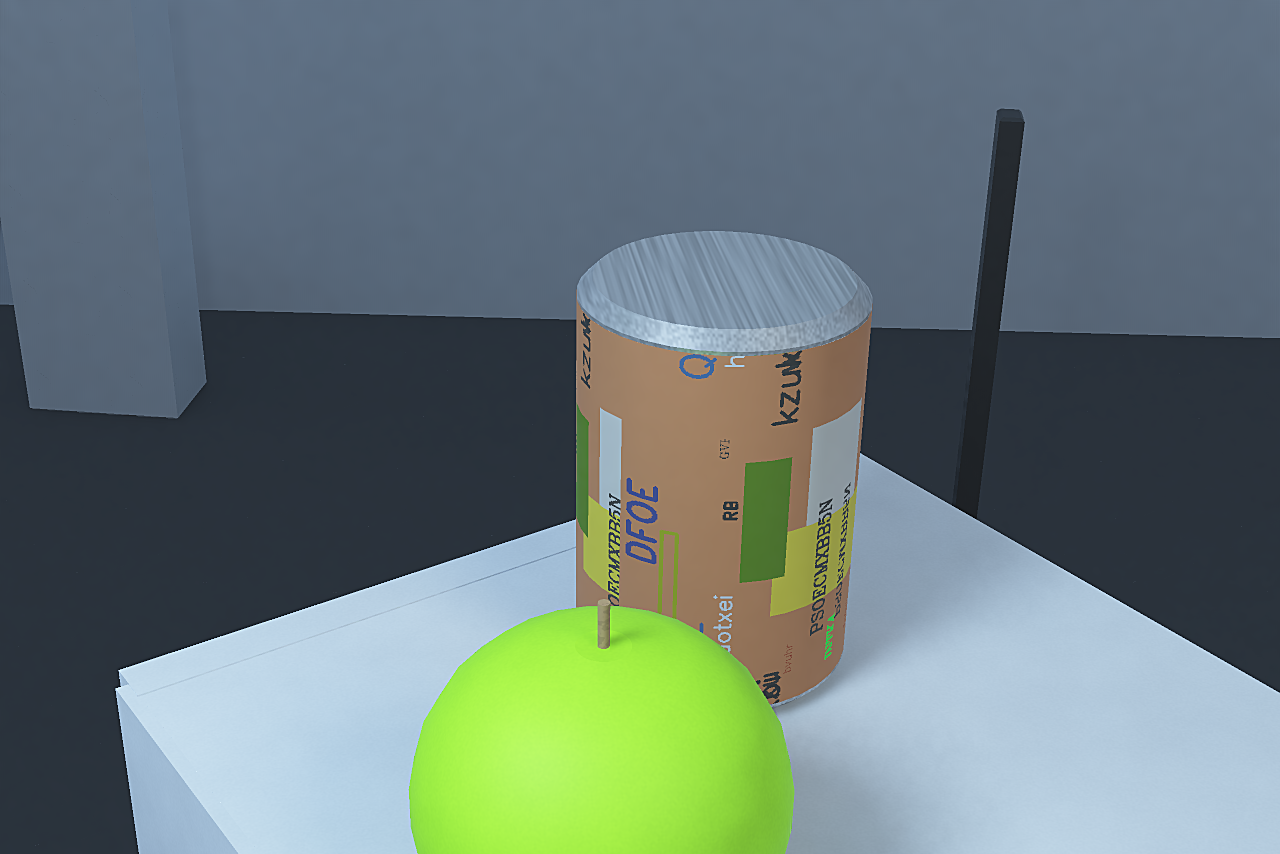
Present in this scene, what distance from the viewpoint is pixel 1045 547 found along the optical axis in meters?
2.938

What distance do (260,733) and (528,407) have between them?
2.953 m

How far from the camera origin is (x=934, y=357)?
3639mm

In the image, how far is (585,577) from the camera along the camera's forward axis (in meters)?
0.452

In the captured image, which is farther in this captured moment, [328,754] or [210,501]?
[210,501]

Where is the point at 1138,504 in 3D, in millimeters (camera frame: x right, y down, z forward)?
(891, 139, 3080)

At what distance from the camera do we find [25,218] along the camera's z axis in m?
3.157

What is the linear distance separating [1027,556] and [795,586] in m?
0.122

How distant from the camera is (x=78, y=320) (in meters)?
3.239

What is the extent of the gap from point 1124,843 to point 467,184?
3336mm

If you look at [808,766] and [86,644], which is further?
[86,644]

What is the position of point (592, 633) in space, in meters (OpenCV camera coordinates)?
(-0.010, 0.042, 0.350)

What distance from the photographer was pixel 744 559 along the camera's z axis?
0.424 meters

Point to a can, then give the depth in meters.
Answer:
(723, 443), 0.409 meters

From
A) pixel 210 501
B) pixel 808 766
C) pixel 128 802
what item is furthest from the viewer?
pixel 210 501

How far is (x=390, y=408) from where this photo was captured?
3.372 m

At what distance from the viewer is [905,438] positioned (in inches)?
129.80

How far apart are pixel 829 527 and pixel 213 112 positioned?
11.048ft
